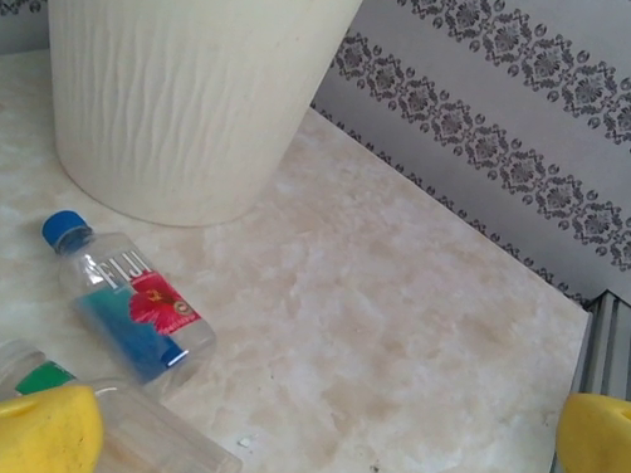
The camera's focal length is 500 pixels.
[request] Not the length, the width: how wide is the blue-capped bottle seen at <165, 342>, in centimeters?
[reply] It measures about 6.1cm.
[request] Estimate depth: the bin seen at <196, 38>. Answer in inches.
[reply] Roughly 12.9in from the viewpoint.
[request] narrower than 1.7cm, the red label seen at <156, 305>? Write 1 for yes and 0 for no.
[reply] 0
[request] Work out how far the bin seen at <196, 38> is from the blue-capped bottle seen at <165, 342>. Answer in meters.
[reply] Best guess: 0.202m.
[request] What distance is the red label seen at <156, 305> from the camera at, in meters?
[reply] About 0.332m.
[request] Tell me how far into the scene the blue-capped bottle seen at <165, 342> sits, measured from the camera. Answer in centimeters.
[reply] 32.1cm or so.
